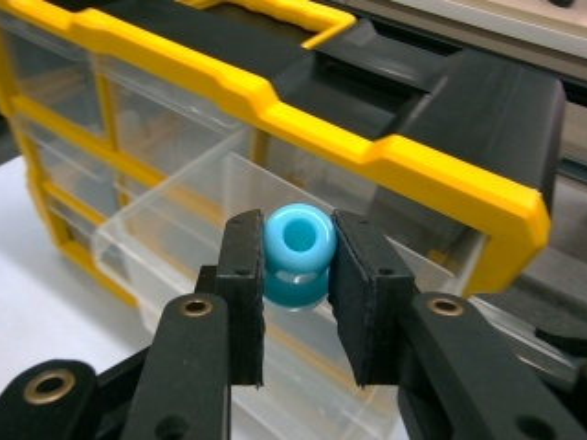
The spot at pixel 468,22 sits 1.090 m from the camera.
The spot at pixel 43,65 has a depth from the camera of 0.278 m.
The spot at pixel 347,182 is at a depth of 0.204 m.
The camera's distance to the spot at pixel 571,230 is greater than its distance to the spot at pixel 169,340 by 1.593 m.
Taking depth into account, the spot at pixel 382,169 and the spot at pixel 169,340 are 0.133 m apart.
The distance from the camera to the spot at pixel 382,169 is 0.174 m.
